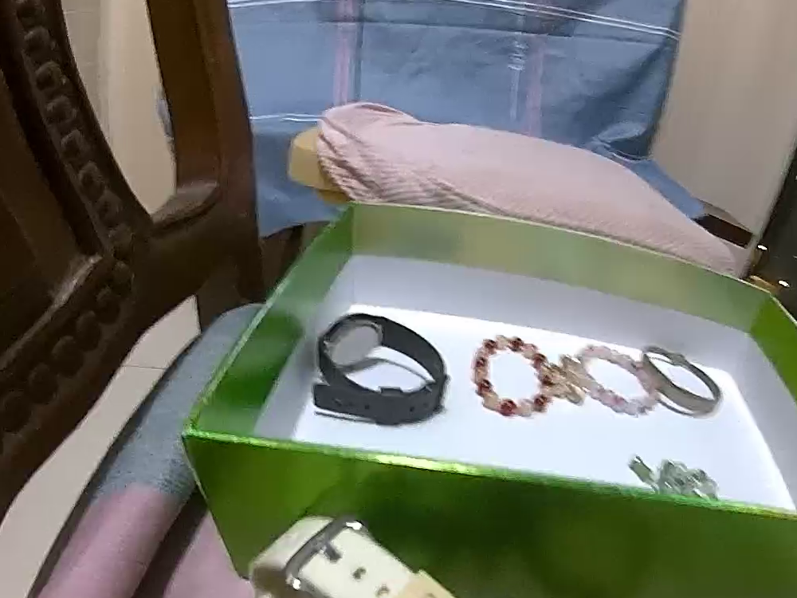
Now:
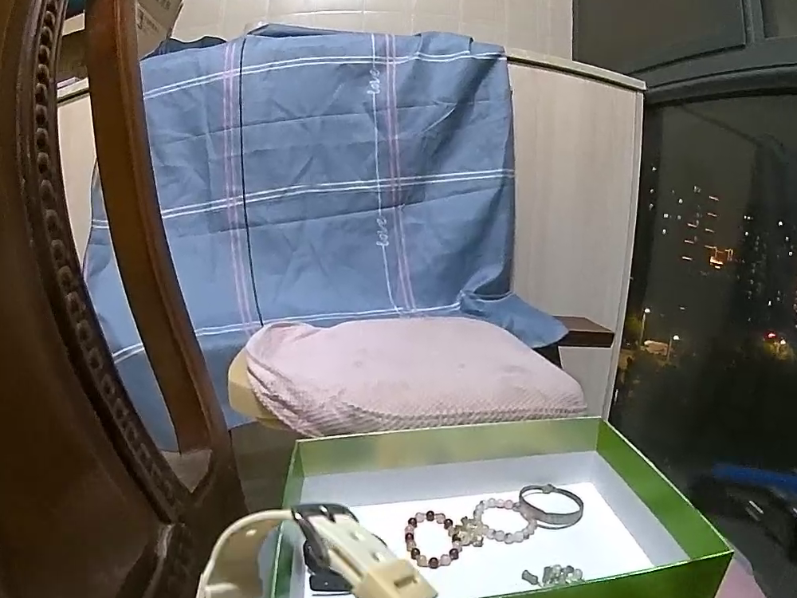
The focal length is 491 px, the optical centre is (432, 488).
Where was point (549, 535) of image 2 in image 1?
[674, 419]
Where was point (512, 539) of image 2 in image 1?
[624, 407]
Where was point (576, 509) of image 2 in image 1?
[712, 398]
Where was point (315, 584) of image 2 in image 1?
[321, 399]
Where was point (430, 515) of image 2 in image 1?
[517, 344]
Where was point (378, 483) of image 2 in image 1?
[454, 284]
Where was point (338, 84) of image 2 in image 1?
out of view
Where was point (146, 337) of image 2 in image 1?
[159, 31]
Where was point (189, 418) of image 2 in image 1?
[197, 133]
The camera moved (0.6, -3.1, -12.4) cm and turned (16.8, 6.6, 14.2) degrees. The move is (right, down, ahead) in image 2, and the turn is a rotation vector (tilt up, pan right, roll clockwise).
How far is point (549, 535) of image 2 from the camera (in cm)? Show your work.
Same point in image 1: (674, 419)
Lens distortion: too large to triangulate
Depth by eye ≈ 40.5 cm
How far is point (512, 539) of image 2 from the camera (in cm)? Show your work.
Same point in image 1: (624, 407)
Lens distortion: too large to triangulate
Depth by eye ≈ 39.5 cm
